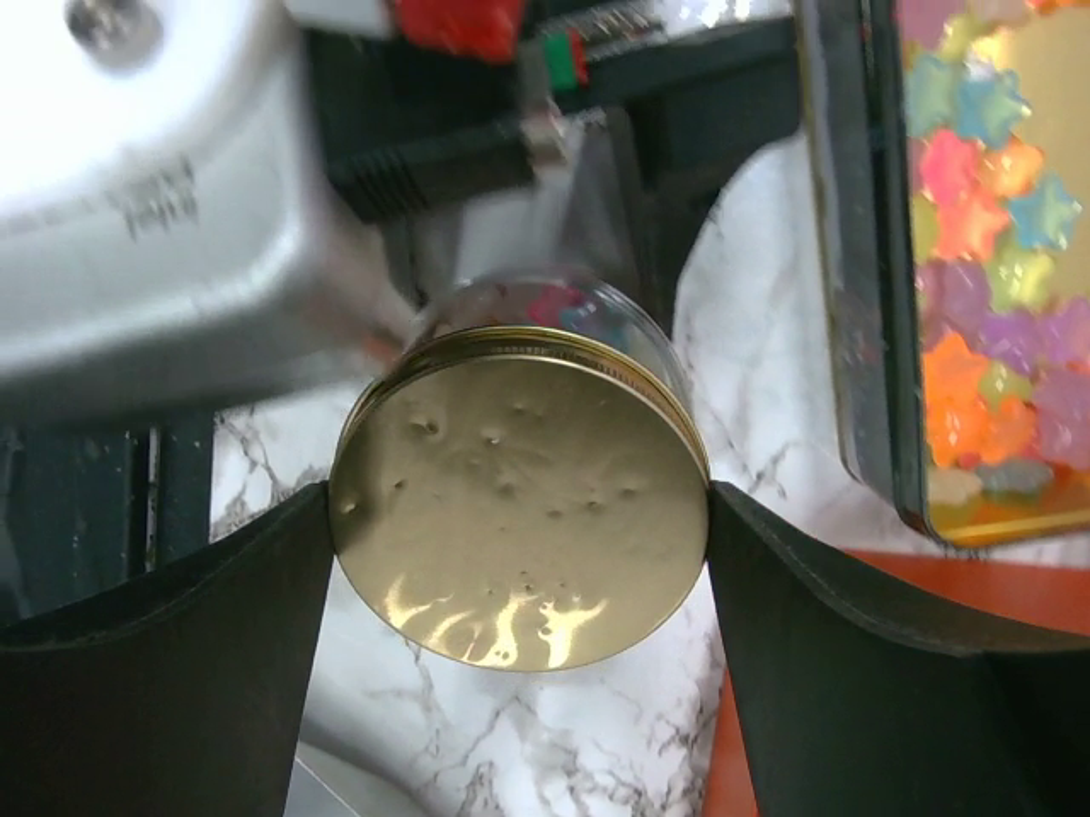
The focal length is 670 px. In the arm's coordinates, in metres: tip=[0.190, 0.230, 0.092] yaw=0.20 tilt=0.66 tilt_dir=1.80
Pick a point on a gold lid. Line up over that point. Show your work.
Gold lid: at (520, 477)
Spot straight below the gripper: (522, 500)
Error right in the image ≈ 0.000 m
Error up in the image ≈ 0.008 m
Image right, in the arm's axes = (cos(yaw), sin(yaw)) = (cos(0.20), sin(0.20)) = (0.980, 0.199)
Image up, in the arm's axes = (-sin(yaw), cos(yaw)) = (-0.199, 0.980)
Move = error right × image right + error up × image up = 0.000 × (0.980, 0.199) + 0.008 × (-0.199, 0.980) = (-0.002, 0.008) m
New position = tip + move = (0.190, 0.230) + (-0.002, 0.008) = (0.188, 0.238) m
Distance to move = √((-0.002)² + 0.008²) = 0.008 m
Lined up already (within 0.02 m)? 0.008 < 0.02, so yes
